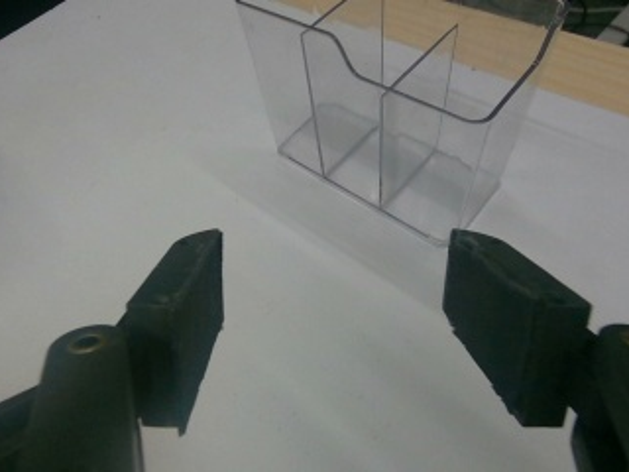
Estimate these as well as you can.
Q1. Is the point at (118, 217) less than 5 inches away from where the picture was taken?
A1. nope

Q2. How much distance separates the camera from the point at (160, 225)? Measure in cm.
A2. 25.7

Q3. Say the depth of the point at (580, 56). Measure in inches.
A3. 12.8

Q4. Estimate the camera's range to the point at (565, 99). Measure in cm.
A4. 27.2

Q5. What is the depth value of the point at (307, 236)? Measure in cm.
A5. 24.0

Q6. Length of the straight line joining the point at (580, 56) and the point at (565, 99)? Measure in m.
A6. 0.082

